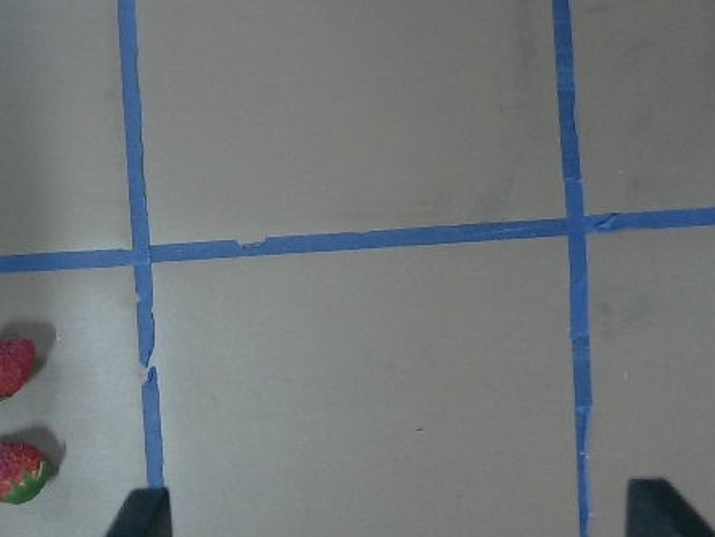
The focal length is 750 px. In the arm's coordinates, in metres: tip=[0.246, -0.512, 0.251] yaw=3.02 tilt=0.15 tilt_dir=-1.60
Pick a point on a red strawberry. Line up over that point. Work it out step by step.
Red strawberry: at (0, 366)
Going straight down, the gripper lands at: (371, 355)
Gap right in the image ≈ -0.197 m
Gap up in the image ≈ 0.001 m
Image right, in the arm's axes = (cos(yaw), sin(yaw)) = (cos(3.02), sin(3.02)) = (-0.993, 0.121)
Image up, in the arm's axes = (-sin(yaw), cos(yaw)) = (-0.121, -0.993)
Move = gap right × image right + gap up × image up = -0.197 × (-0.993, 0.121) + 0.001 × (-0.121, -0.993) = (0.196, -0.025) m
Target = tip + move = (0.246, -0.512) + (0.196, -0.025) = (0.442, -0.537) m
Distance to move = √(0.196² + (-0.025)²) = 0.198 m
Lined up before moving (within 0.02 m)? 0.198 ≥ 0.02, so no
